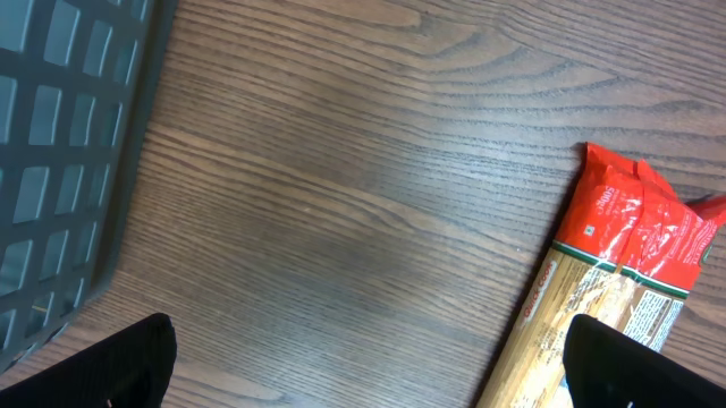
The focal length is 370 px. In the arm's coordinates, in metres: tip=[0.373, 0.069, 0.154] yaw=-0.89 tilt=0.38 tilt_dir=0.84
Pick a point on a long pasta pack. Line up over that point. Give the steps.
Long pasta pack: pixel (631, 245)
Where the gripper would land: (377, 235)
Offset right in the image ≈ 0.151 m
Offset up in the image ≈ 0.002 m
Image right, in the arm's axes = (cos(yaw), sin(yaw)) = (cos(-0.89), sin(-0.89)) = (0.629, -0.777)
Image up, in the arm's axes = (-sin(yaw), cos(yaw)) = (0.777, 0.629)
Move = offset right * image right + offset up * image up = 0.151 * (0.629, -0.777) + 0.002 * (0.777, 0.629) = (0.097, -0.116) m
Goal = tip + move = (0.373, 0.069) + (0.097, -0.116) = (0.470, -0.047) m
Length of the move = sqrt(0.097^2 + (-0.116)^2) = 0.151 m
Lined up before moving (within 0.02 m)? 0.151 >= 0.02, so no
